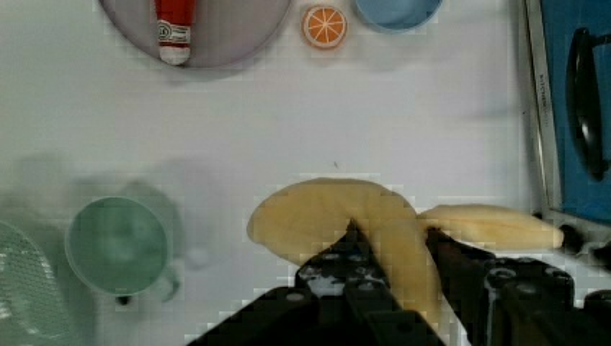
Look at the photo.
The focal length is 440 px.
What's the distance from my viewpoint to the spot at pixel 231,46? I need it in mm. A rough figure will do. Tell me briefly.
Maybe 560 millimetres.
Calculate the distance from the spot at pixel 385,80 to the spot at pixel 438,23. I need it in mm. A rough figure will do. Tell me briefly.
About 102 millimetres.
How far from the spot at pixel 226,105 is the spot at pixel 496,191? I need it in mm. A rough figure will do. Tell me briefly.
approx 361 millimetres
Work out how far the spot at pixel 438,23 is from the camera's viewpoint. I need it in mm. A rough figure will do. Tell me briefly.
Looks like 580 millimetres.
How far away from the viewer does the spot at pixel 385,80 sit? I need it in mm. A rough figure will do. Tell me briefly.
Approximately 575 millimetres.
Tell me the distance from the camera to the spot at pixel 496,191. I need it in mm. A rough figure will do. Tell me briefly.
564 millimetres from the camera.
